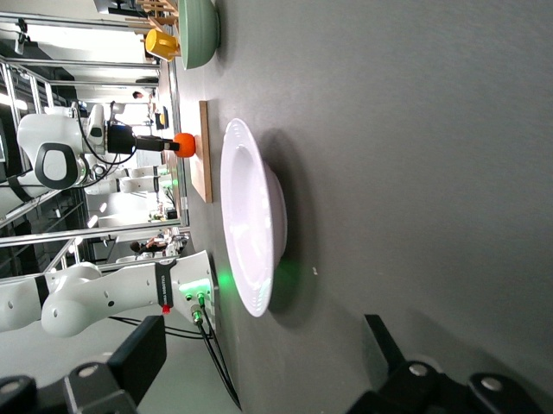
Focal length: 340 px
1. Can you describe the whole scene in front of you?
A shallow white dish sits on a plain grey surface, with a wooden board, a green bowl and a yellow cup near its edge. White robot arms and metal framing are visible in the background. The view appears turned on its side, and black gripper fingers show at the edge of the picture.
2. What distance separates point (411, 19) from the plate at (251, 225)?
approx. 298 millimetres
3. How far does point (411, 19) lie from the point of view of this shot?
approx. 157 millimetres
4. How far from the camera would you say point (168, 285) is?
approx. 857 millimetres
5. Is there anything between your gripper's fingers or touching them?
No, nothing
6. How much larger is the depth of point (206, 311) than that of the plate at (251, 225)?
approx. 460 millimetres
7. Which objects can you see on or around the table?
White dish, green bowl, yellow cup, wooden board, robot arms
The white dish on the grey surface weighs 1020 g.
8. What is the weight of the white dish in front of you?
1020 g
